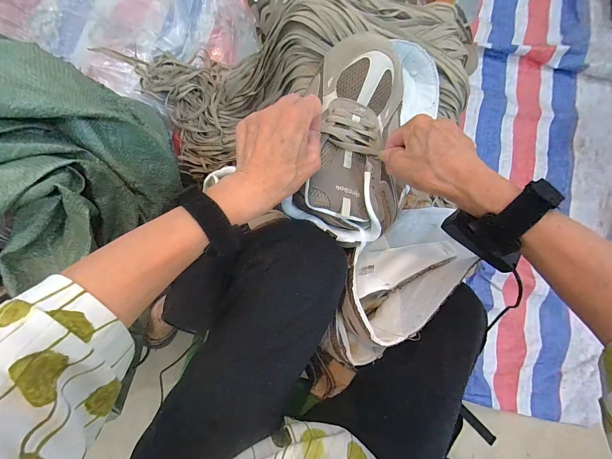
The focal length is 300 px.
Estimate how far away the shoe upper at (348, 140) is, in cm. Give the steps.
Opposite edges: (385, 37), (337, 240)
Actual span ~ 24.8 cm
Apparent span = sqrt((385 - 337)**2 + (240 - 37)**2) = 209 px
Depth = focal length * actual span / apparent span = 300 * 24.8 / 209 = 35.6 cm
